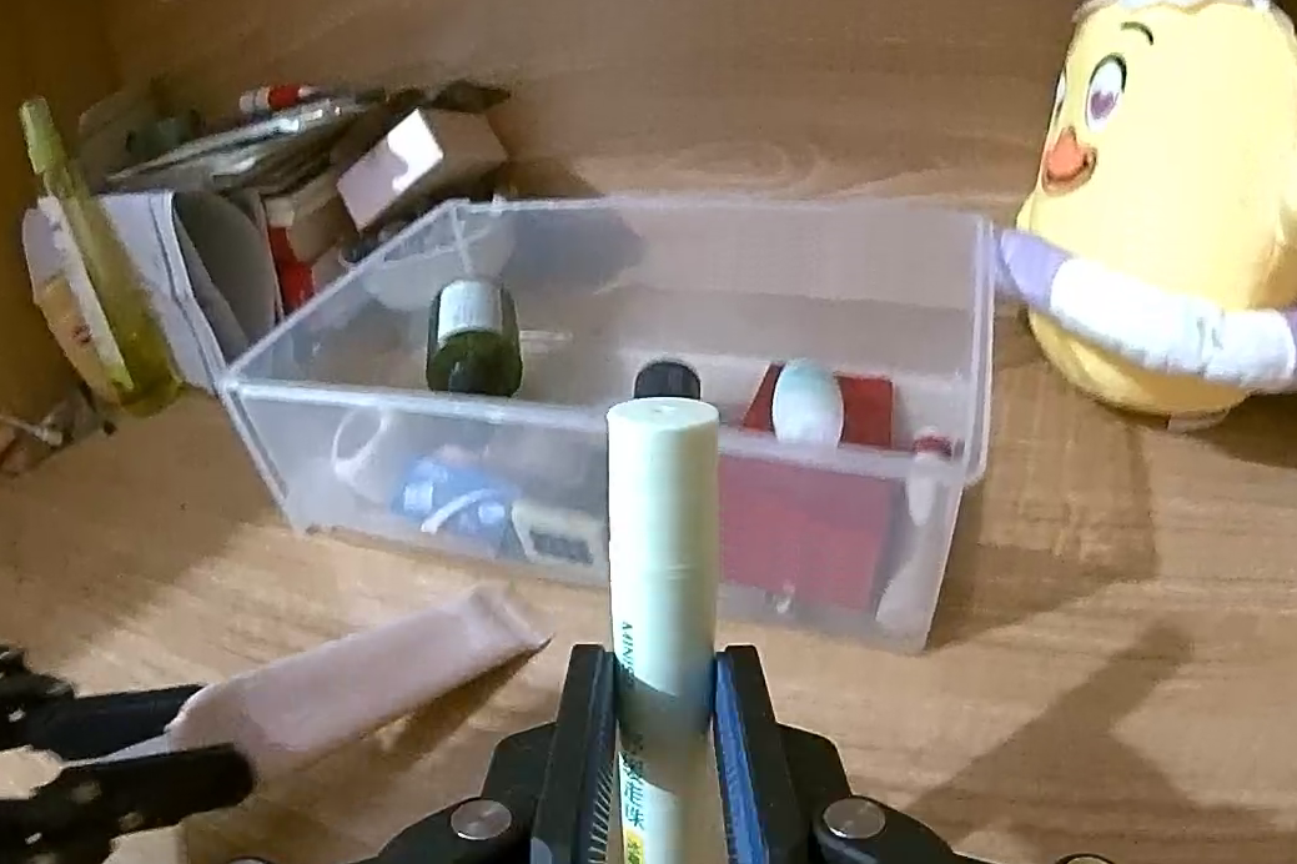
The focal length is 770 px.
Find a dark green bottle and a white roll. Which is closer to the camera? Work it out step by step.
Dark green bottle: pixel (469, 331), depth ≈ 31.0 cm
White roll: pixel (657, 438), depth ≈ 10.5 cm
Compare the depths: 10.5 < 31.0
Answer: white roll
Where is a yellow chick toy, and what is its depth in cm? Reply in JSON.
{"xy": [1184, 207], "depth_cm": 19.8}
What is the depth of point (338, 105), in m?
0.398
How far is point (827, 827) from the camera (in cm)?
7.6
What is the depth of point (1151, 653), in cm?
19.6
